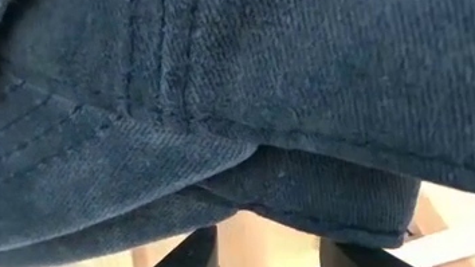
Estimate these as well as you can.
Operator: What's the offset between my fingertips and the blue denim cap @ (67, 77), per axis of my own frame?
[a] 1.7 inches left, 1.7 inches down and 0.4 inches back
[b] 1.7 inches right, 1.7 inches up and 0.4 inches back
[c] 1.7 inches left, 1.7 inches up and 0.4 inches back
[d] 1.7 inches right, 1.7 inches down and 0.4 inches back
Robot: c
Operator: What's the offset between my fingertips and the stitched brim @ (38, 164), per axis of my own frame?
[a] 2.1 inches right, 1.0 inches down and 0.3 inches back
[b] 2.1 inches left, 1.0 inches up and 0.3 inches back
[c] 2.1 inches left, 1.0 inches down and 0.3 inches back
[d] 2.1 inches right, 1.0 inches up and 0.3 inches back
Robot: b
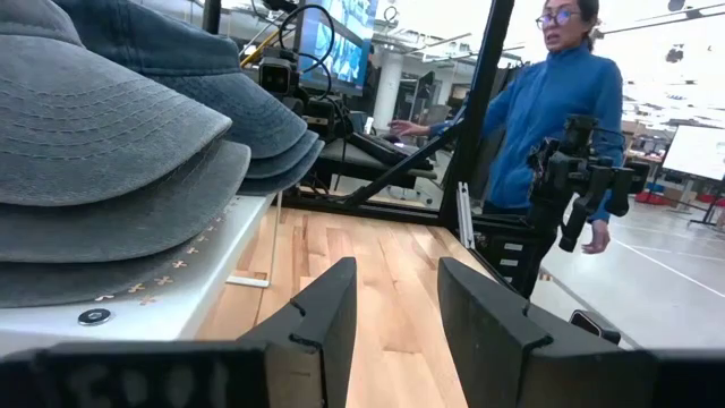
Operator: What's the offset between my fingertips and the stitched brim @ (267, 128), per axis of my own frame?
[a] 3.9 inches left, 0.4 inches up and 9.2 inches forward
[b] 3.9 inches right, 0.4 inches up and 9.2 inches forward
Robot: a
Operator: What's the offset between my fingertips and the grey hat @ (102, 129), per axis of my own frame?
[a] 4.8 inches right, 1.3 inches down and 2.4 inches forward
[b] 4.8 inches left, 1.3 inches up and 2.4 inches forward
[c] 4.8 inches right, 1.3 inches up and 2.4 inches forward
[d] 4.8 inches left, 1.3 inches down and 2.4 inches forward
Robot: b
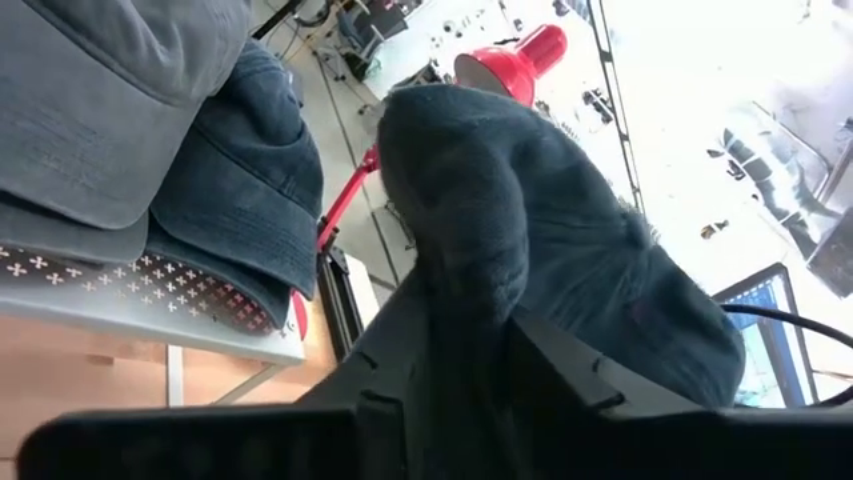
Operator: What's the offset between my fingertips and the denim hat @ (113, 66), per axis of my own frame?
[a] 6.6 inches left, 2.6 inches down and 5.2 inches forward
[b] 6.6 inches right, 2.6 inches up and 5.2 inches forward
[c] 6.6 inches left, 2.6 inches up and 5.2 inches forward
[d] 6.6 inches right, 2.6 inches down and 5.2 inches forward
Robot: c
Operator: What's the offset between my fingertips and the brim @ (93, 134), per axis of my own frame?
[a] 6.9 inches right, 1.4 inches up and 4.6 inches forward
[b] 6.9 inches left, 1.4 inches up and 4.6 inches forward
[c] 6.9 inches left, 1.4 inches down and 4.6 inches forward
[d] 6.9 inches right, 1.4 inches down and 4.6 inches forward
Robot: b
